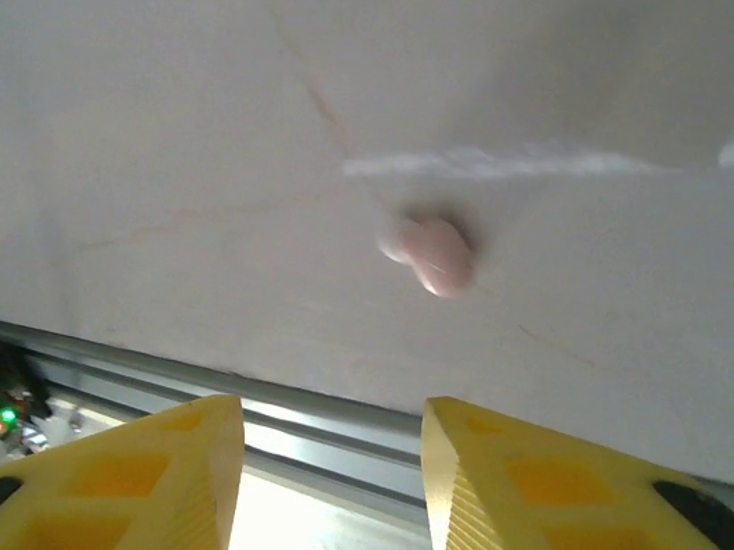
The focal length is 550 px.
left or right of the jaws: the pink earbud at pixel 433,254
It's right for the pink earbud at pixel 433,254.
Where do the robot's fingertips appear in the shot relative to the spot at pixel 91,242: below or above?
In the shot, the robot's fingertips are below the spot at pixel 91,242.
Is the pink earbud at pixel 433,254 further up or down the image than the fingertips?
In the image, the pink earbud at pixel 433,254 appears further up.
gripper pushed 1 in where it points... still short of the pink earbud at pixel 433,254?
Yes
